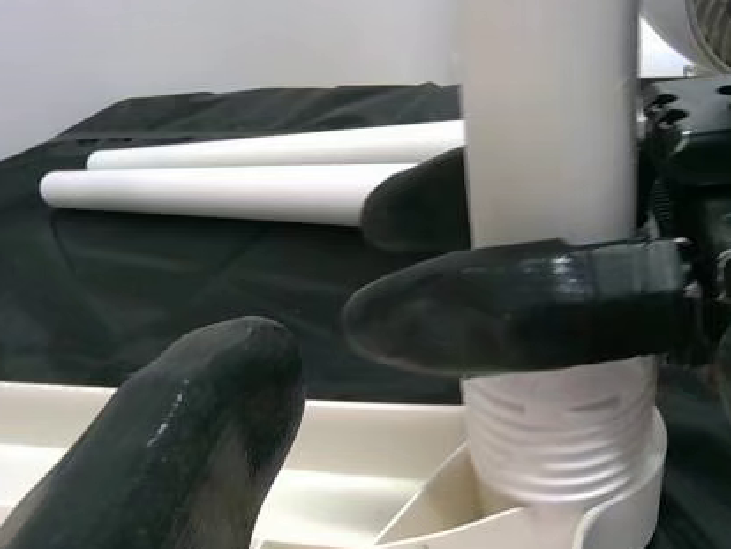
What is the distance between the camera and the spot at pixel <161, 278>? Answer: ~15.9 in
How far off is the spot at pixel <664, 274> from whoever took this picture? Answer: ~5.2 in
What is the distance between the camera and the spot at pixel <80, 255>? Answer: ~17.7 in
